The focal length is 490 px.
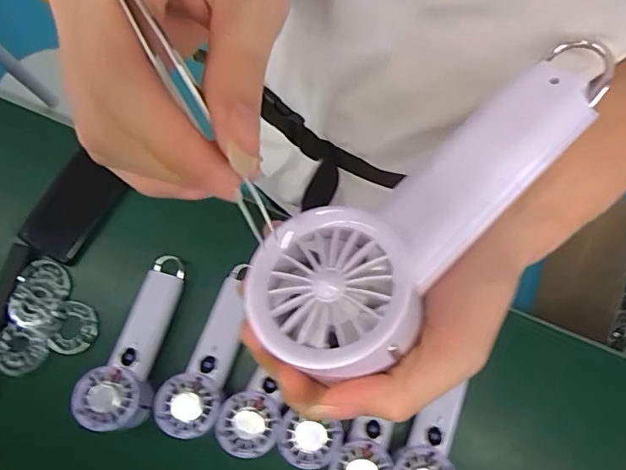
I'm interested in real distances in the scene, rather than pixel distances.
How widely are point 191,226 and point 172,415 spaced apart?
0.947 feet

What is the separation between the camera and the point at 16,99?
1502 mm

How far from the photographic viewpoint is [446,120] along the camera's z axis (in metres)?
0.285

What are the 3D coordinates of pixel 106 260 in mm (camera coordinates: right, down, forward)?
(-262, 33, 638)

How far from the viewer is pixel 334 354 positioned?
16.8 centimetres

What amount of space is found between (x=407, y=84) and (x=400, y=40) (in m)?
0.031

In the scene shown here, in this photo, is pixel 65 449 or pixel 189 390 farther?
pixel 65 449

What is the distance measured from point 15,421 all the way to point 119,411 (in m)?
0.189

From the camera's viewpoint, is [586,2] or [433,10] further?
[433,10]

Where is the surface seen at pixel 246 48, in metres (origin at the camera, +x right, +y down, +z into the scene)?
(-0.020, -0.057, 0.150)

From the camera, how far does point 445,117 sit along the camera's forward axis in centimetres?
28.3

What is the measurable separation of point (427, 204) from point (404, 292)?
0.160ft

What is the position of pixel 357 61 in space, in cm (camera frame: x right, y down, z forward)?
(2.5, -9.5, 26.5)

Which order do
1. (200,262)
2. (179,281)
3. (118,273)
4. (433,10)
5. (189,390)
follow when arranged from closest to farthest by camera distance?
1. (433,10)
2. (189,390)
3. (179,281)
4. (118,273)
5. (200,262)

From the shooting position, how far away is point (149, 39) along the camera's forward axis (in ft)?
0.432

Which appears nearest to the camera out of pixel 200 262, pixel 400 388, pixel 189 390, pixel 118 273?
pixel 400 388

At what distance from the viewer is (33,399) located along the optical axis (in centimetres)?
62.5

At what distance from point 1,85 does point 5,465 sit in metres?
1.250

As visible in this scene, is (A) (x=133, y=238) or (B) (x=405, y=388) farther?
(A) (x=133, y=238)

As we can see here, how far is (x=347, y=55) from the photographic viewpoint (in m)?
0.262

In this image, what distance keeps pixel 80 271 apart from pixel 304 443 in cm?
34.1

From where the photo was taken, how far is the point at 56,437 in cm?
64.6

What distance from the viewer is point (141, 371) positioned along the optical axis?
1.779ft
